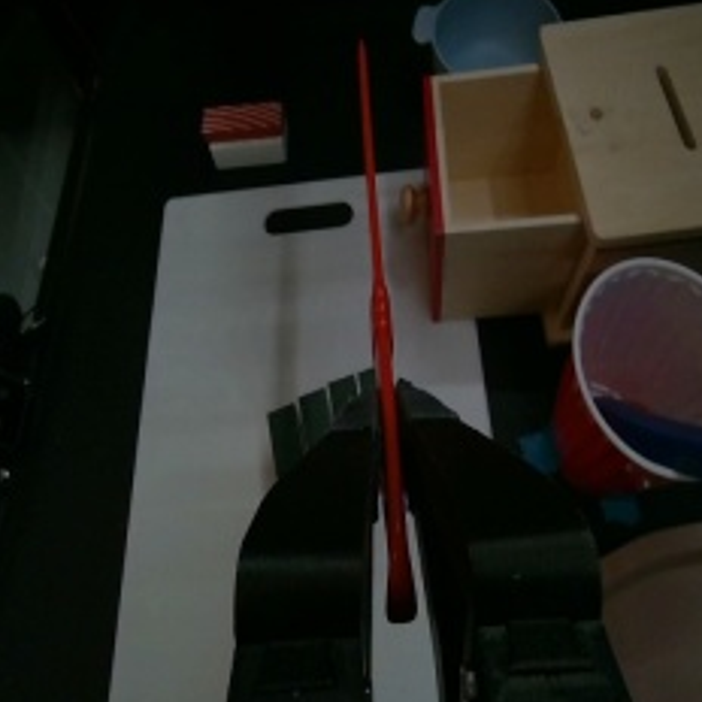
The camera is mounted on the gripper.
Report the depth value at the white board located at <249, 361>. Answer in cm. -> About 39.2 centimetres
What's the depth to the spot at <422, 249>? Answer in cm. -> About 41.4 centimetres
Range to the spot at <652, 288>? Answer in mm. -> About 279 millimetres
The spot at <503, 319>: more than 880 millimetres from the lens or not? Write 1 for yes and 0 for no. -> 0
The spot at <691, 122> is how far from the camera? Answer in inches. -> About 11.8 inches
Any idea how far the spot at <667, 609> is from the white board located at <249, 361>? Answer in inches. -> About 12.7 inches
